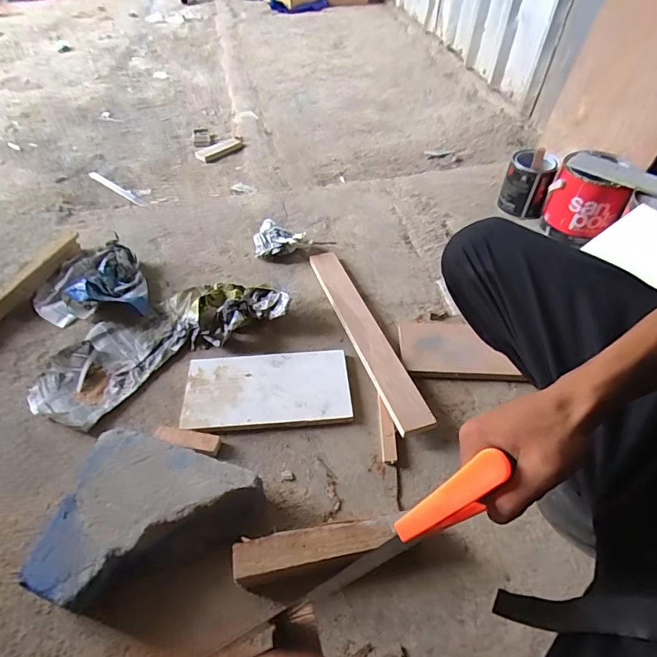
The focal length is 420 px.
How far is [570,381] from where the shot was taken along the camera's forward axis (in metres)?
0.31

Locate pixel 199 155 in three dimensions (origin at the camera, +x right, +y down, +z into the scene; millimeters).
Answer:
(-405, -544, 1320)

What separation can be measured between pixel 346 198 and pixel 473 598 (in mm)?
909

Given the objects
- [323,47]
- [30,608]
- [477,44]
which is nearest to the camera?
[30,608]

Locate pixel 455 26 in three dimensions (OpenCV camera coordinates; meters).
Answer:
(0.628, -1.486, 2.072)

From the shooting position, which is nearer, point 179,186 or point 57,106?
point 179,186

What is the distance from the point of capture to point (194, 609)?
50.2 centimetres

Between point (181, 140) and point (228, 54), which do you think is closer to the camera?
point (181, 140)

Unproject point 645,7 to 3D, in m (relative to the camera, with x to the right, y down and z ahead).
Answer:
(0.715, -0.723, 0.949)

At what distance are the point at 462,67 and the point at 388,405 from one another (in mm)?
1916

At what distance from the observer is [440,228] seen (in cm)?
103.0

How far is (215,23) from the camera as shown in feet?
7.45

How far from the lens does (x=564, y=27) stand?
135.4 cm

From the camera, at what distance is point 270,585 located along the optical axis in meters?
0.53

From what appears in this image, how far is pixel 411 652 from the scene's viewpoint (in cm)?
48.2

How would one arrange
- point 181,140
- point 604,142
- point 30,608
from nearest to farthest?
point 30,608
point 604,142
point 181,140

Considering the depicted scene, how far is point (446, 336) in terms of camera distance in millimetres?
775

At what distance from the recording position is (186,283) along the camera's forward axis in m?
0.90

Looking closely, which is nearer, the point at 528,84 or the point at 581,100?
the point at 581,100

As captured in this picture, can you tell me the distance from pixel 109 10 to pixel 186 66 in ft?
3.03

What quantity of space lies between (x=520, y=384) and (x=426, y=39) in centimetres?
226.5

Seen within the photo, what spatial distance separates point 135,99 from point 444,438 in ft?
5.45

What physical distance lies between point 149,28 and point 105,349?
2.16 metres
